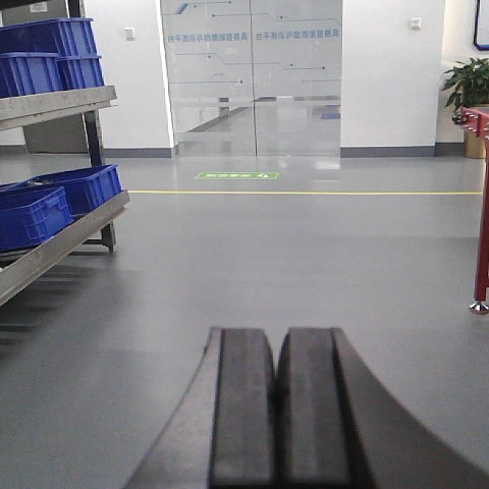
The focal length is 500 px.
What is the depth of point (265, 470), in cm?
7.8
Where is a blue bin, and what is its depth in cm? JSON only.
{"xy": [12, 73], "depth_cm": 173.8}
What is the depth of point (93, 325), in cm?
202.5
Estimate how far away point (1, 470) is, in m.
1.32
